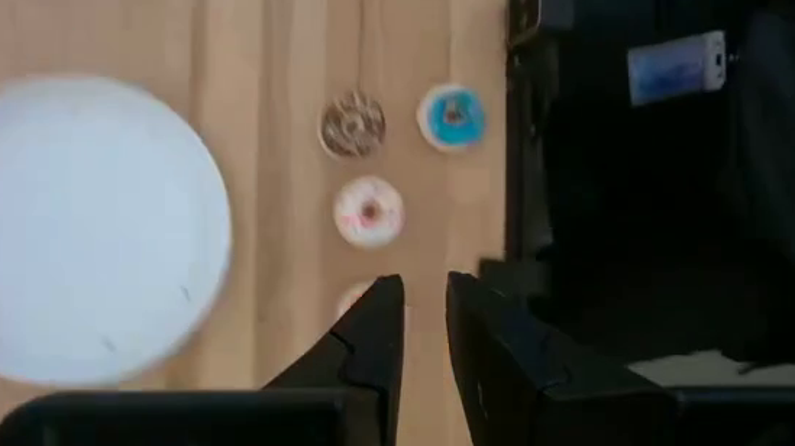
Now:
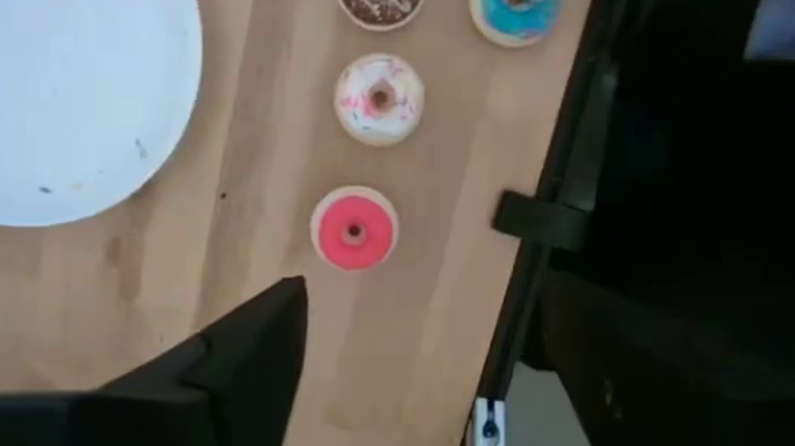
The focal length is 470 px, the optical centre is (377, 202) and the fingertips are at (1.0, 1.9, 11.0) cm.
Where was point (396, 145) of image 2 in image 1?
[390, 243]
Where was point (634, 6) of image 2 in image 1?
[537, 110]
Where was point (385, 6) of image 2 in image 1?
[359, 143]
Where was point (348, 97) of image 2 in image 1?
[346, 217]
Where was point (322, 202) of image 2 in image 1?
[339, 303]
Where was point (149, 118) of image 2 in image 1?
[190, 268]
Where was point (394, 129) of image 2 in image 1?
[386, 232]
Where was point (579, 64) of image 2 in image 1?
[511, 155]
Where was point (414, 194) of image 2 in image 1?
[412, 278]
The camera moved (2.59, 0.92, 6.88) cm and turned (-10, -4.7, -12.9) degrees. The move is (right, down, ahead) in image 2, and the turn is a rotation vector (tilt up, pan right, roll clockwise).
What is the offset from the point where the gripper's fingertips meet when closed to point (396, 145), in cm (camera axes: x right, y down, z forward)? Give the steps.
Match in image 1: (390, 243)
Lens distortion: small
Corrected for the turn = (390, 243) rotated by (10, 4.7, 12.9) degrees = (428, 168)
Parallax in x = 428 − 396 = 32 px
Pixels from centre = 428 − 377 = 51 px
Depth = (focal length × move right − pixels from centre × move ahead) ÷ parallax = (470 × 2.59 − 51 × 6.88) ÷ 32 = (1217.3 − 350.88) ÷ 32 = 866.42 ÷ 32 = 27.1 cm
Right of the camera = (x − centre x) × depth ÷ focal length = (396 − 377) × 27.1 ÷ 470 = 1.1 cm
Down from the camera = (y − centre y) × depth ÷ focal length = (145 − 202) × 27.1 ÷ 470 = -3.3 cm
Offset = (right, down, depth) − fingertips = (1.1, -3.3, 27.1) − (1.0, 1.9, 11.0) = (0.1, -5.2, 16.1) cm
Between the fingers? no
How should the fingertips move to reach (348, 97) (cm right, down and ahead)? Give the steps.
Match in image 1: (346, 217)
Lens distortion: small
Corrected for the turn = (346, 217) rotated by (10, 4.7, 12.9) degrees = (391, 132)
Parallax in x = 391 − 348 = 43 px
Pixels from centre = 391 − 377 = 14 px
Depth = (focal length × move right − pixels from centre × move ahead) ÷ parallax = (470 × 2.59 − 14 × 6.88) ÷ 43 = (1217.3 − 96.32) ÷ 43 = 1120.98 ÷ 43 = 26.1 cm
Right of the camera = (x − centre x) × depth ÷ focal length = (348 − 377) × 26.1 ÷ 470 = -1.6 cm
Down from the camera = (y − centre y) × depth ÷ focal length = (97 − 202) × 26.1 ÷ 470 = -5.8 cm
Offset = (right, down, depth) − fingertips = (-1.6, -5.8, 26.1) − (1.0, 1.9, 11.0) = (-2.6, -7.7, 15.1) cm
Between the fingers? no
